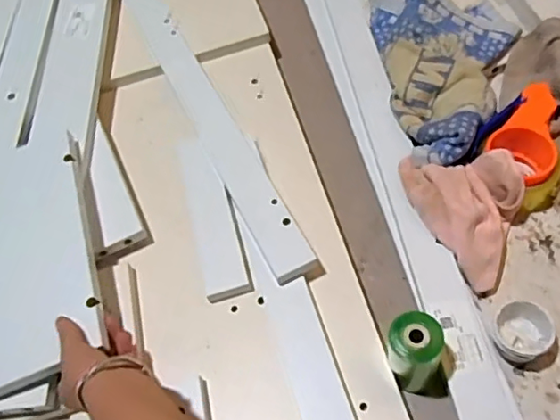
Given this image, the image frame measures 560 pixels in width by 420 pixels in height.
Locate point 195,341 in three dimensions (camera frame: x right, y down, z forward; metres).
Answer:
(-0.089, 0.139, 0.613)

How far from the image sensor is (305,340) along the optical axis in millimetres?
597

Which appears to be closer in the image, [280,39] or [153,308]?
[153,308]

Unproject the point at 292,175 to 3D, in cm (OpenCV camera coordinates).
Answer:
(1.5, -4.4, 72.6)

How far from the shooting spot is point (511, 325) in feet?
1.973

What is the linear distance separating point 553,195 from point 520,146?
7.4cm

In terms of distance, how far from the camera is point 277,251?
2.090 feet

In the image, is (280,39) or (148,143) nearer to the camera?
(148,143)

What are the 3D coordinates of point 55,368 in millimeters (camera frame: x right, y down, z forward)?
(-209, 148, 543)

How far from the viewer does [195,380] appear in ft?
1.924

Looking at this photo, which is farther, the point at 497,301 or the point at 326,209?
the point at 326,209

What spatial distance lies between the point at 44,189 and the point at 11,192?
0.039 m

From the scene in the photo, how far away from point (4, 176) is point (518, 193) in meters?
0.598

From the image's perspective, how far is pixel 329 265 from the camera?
0.645 m

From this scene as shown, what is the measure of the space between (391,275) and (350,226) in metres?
0.081

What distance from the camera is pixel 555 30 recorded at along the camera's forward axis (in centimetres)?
73.6

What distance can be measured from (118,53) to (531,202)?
0.592 metres

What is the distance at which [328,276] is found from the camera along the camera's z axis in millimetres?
636

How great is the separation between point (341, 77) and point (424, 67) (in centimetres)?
12.8

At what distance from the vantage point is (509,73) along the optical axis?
2.578 feet

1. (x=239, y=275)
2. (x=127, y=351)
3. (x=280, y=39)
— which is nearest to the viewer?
(x=127, y=351)

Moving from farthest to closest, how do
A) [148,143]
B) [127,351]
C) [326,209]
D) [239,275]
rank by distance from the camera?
[148,143] > [326,209] > [239,275] > [127,351]

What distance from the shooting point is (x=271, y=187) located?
0.691 m
